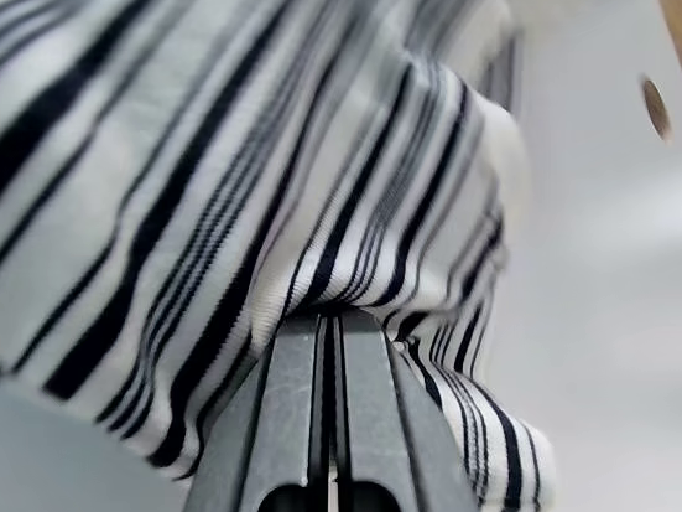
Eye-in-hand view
is the point at (470,326) further away than 200 mm from cam
Write 1 for yes and 0 for no.
0
What distance is there between the point at (404,82) and the point at (477,165) in mm?
32 mm
Give the pixel coordinates of the T-shirt.
(191,195)
